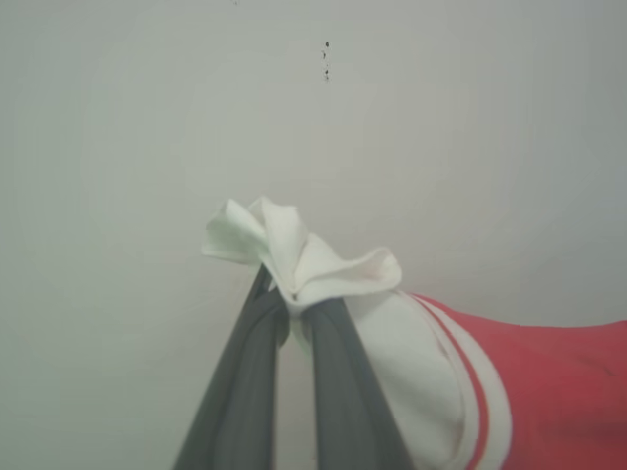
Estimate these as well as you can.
Query: How far off is the pale wall @ column 89, row 163 from whoever took this picture?
Result: roughly 0.323 metres
Query: the spot at pixel column 570, row 160 further than 0.65 metres from cam
True or false?
Result: false
Query: What distance separates the spot at pixel column 39, row 79 from the camera?
Result: roughly 0.308 metres
Query: Report the depth value at the spot at pixel column 349, row 231.
Result: roughly 0.378 metres
Query: does the camera sit more than 0.47 metres from the spot at pixel column 186, row 184
True or false?
Result: false
